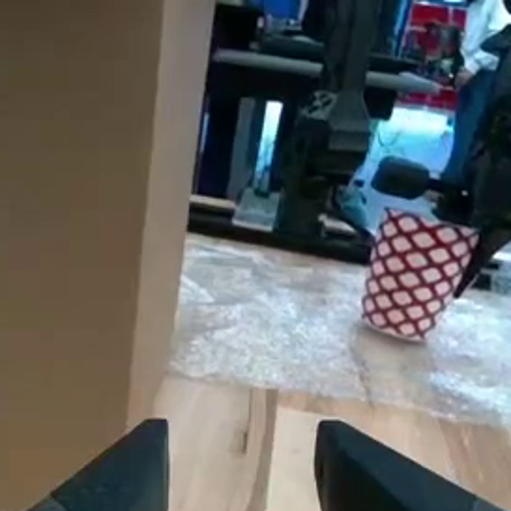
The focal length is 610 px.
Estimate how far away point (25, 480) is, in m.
0.295
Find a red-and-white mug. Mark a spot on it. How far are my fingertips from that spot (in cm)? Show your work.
Where the fingertips would meet: pixel (250, 449), depth ≈ 11.0 cm
Red-and-white mug: pixel (414, 274), depth ≈ 52.4 cm
Forward = object depth − fingertip depth = 52.4 − 11.0 = 41.4 cm
Right of the fingertips ≈ 18.0 cm
Down from the fingertips ≈ -7.9 cm
Straight-line distance = √(forward² + right² + down²) = √(41.4² + 18.0² + (-7.9)²) = 45.8 cm
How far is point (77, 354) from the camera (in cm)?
25.9
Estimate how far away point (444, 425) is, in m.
0.445
